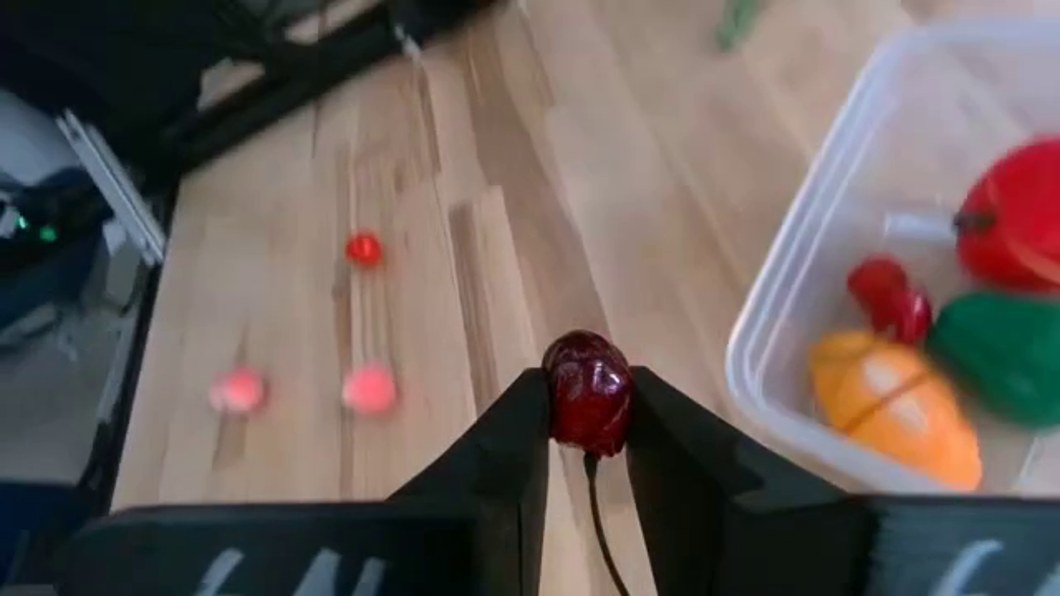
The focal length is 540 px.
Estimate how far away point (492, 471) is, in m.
0.065
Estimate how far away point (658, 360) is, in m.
0.284
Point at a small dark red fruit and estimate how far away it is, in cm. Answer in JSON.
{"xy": [590, 393], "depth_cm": 9.6}
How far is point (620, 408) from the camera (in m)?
0.097
